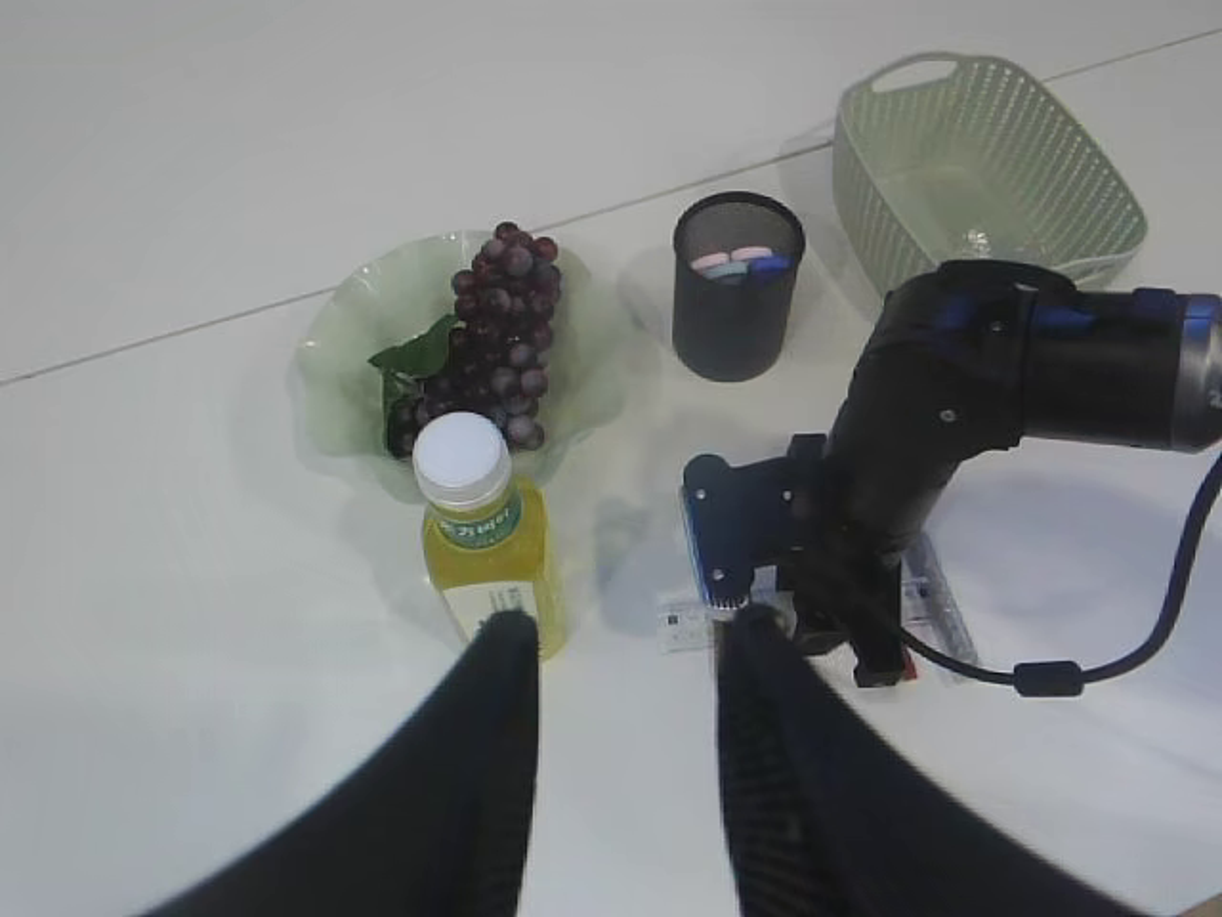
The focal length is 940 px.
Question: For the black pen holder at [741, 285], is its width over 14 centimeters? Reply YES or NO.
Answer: NO

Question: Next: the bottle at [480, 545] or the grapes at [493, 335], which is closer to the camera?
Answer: the bottle

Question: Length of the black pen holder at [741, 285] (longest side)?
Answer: approx. 12.8 centimeters

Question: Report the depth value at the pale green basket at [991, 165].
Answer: approx. 73.6 centimeters

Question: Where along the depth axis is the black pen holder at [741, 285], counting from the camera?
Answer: approx. 56.9 centimeters

